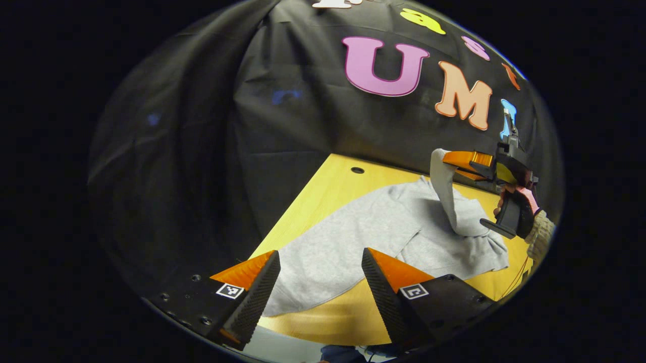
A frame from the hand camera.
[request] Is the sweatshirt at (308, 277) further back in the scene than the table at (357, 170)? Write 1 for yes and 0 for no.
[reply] 0
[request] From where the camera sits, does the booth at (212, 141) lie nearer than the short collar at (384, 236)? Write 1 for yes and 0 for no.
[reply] 0
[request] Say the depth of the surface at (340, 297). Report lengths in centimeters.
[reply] 18.6 centimeters
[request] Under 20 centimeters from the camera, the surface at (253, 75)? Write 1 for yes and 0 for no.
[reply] 0
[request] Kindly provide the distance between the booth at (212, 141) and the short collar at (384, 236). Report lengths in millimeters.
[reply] 578 millimeters
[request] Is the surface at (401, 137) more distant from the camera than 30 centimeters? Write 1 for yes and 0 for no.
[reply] 1
